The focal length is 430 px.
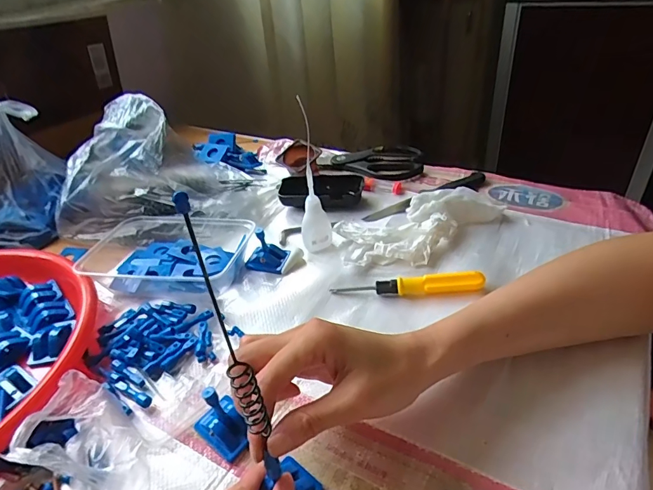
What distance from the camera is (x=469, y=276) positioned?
41.0 cm

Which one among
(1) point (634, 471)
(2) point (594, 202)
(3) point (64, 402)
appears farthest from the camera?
(2) point (594, 202)

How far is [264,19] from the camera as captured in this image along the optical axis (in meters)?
1.125

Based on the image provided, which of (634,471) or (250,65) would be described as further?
(250,65)

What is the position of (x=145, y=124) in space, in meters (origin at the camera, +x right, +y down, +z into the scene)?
(-0.257, -0.171, 0.617)

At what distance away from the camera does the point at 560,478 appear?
0.910ft

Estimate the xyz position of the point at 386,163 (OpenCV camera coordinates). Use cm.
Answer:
(8.7, -11.9, 63.5)

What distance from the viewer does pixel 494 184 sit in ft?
1.900

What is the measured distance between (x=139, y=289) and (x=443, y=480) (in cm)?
33.7

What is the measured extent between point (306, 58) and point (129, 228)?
2.906 ft

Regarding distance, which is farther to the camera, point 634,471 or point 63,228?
point 63,228

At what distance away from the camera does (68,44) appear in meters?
0.725

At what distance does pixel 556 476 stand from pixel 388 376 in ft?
0.417

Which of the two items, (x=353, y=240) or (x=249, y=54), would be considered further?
(x=249, y=54)

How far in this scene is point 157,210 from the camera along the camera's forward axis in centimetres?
53.9

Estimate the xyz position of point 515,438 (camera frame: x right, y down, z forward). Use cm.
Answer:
(13.1, 13.4, 30.1)

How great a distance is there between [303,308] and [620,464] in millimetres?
267

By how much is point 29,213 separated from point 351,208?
41.3 cm

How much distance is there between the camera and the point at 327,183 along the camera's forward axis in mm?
585

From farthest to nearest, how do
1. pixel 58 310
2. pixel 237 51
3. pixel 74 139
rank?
pixel 237 51, pixel 74 139, pixel 58 310

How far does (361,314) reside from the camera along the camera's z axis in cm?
41.4

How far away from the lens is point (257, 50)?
1.157 m

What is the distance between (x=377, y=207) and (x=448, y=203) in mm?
94
